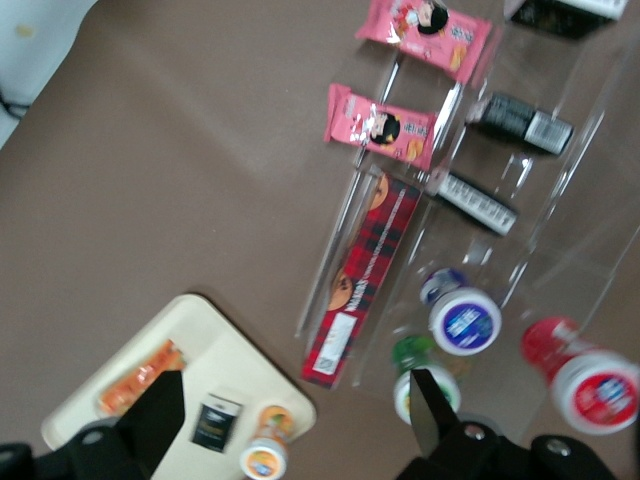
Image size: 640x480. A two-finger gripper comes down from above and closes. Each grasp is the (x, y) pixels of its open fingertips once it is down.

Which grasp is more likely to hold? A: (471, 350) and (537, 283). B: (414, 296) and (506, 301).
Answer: B

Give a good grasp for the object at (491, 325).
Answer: [[420, 331], [499, 290]]

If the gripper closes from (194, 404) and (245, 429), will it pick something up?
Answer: No

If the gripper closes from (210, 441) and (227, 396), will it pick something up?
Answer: Yes

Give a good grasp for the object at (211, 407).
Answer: [[193, 413], [241, 435]]

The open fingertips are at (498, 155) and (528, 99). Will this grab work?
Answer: Yes

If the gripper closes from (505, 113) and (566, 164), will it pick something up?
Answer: No

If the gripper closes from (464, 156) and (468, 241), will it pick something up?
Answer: Yes

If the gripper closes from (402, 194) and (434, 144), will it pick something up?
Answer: No

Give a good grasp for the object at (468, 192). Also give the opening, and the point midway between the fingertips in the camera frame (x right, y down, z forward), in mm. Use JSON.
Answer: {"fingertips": [[448, 223], [482, 174]], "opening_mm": 53, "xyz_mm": [131, -38, 358]}

